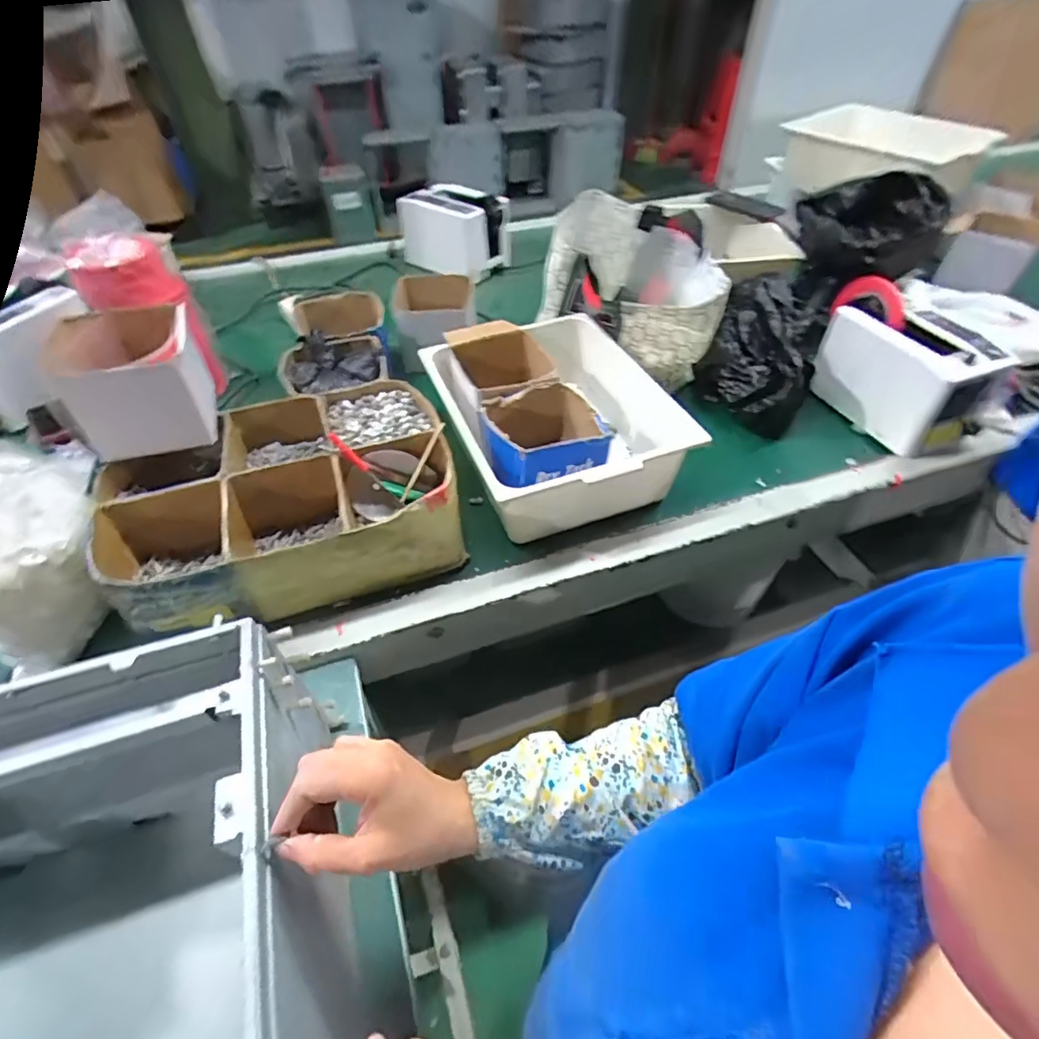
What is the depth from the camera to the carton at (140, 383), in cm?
66.5
